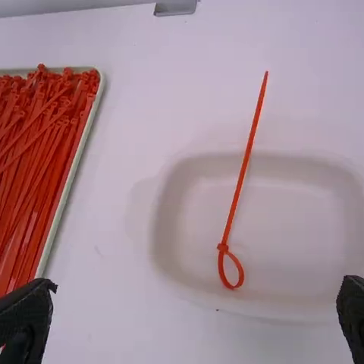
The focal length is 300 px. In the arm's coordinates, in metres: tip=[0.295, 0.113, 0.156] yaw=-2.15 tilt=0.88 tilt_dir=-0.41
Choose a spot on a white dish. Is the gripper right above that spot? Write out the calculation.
White dish: pixel (346, 228)
Going straight down, the gripper lands at: (240, 306)
Offset right in the picture ≈ 0.098 m
Offset up in the picture ≈ 0.064 m
Picture right, in the arm's axes = (cos(yaw), sin(yaw)) = (cos(-2.15), sin(-2.15)) = (-0.547, -0.837)
Picture up, in the arm's axes = (-sin(yaw), cos(yaw)) = (0.837, -0.547)
Move = offset right * picture right + offset up * picture up = 0.098 * (-0.547, -0.837) + 0.064 * (0.837, -0.547) = (0.000, -0.117) m
Goal = tip + move = (0.295, 0.113) + (0.000, -0.117) = (0.295, -0.004) m
Distance to move = sqrt(0.000^2 + (-0.117)^2) = 0.117 m
Lined up (within 0.02 m)? 0.117 >= 0.02, so no
